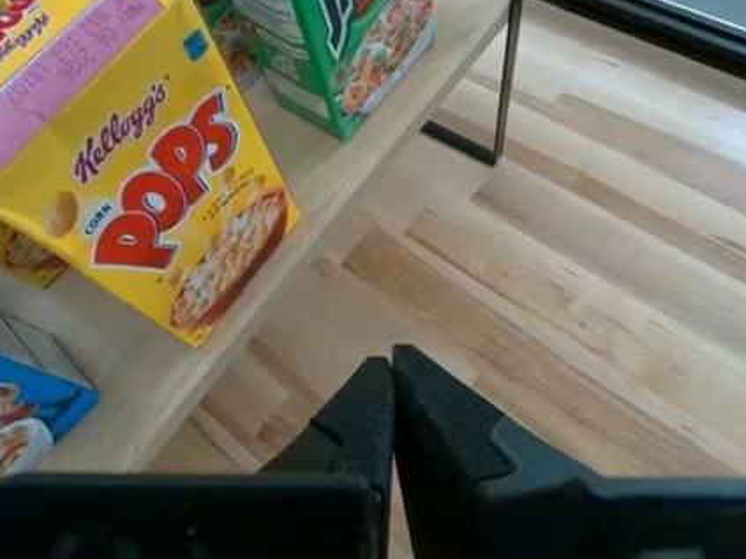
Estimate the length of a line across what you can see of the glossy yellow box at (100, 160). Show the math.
Real size ≈ 7.0 cm
Edge pixels: (38, 240), (205, 27)
Size in the image = √((205 − 38)² + (240 − 27)²) = 271 px
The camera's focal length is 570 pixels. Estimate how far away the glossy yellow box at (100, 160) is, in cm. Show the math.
Distance from the camera = focal length × real size / size in the image = 570 × 7.0 / 271 = 14.7 cm
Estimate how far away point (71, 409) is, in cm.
22.1
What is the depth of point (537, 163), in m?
0.405
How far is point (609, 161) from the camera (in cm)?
39.5
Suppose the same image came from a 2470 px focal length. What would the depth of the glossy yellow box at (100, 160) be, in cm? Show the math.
Distance from the camera = focal length × real size / size in the image = 2470 × 7.0 / 271 = 63.8 cm
